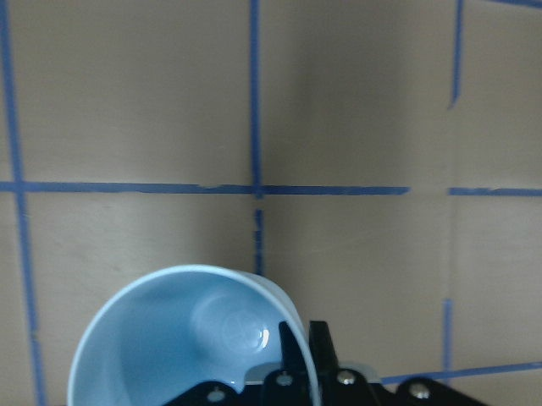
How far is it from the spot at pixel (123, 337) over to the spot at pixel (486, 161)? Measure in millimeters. 403 mm
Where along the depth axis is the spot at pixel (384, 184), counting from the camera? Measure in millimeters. 418 mm
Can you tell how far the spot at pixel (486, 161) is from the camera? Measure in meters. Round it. 0.42 m
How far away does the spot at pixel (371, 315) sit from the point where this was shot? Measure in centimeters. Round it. 44 cm
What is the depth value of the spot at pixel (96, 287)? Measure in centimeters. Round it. 42 cm
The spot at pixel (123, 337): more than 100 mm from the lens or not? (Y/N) Y
